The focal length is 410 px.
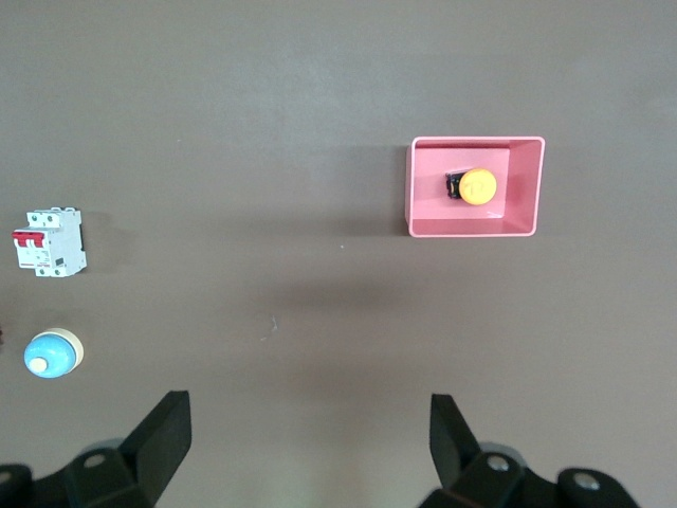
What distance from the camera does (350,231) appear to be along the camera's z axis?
52.6 centimetres

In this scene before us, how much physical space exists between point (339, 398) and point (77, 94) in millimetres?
511

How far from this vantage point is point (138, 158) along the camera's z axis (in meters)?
0.496

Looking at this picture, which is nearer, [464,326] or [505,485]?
[505,485]

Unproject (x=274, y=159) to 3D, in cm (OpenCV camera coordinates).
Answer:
(-8.2, -11.8, 50.1)

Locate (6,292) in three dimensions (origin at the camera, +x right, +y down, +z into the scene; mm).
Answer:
(-439, 49, 532)

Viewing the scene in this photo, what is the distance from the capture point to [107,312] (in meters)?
0.544

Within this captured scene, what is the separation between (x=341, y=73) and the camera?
480 millimetres

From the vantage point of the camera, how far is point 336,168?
19.94 inches

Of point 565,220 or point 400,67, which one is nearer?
point 400,67

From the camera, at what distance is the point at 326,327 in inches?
21.96

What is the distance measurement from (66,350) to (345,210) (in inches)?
16.06

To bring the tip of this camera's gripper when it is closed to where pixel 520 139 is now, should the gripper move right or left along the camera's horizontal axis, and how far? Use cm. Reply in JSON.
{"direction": "right", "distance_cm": 20.5}

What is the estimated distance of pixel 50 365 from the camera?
52.2 cm

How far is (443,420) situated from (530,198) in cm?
40.5

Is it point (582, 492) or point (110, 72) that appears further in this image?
point (110, 72)

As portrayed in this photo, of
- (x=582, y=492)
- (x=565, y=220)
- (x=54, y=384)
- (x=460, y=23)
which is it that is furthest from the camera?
(x=54, y=384)

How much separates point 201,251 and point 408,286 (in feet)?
0.901

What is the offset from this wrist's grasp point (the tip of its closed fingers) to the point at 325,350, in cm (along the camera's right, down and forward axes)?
(-1.1, 7.2, 40.3)

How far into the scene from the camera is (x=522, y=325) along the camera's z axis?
0.565m

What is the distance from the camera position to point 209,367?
1.863 ft

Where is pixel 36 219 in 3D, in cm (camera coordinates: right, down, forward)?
(-35.4, -4.2, 47.1)

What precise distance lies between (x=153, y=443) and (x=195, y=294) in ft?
1.452

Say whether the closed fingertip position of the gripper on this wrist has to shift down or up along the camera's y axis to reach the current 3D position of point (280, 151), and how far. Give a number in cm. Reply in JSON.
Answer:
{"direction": "up", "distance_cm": 18.6}

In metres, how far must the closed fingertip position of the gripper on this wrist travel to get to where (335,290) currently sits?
0.382

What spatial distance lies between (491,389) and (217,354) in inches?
15.46

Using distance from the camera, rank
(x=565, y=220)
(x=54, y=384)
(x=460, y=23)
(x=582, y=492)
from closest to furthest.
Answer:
(x=582, y=492) → (x=460, y=23) → (x=565, y=220) → (x=54, y=384)
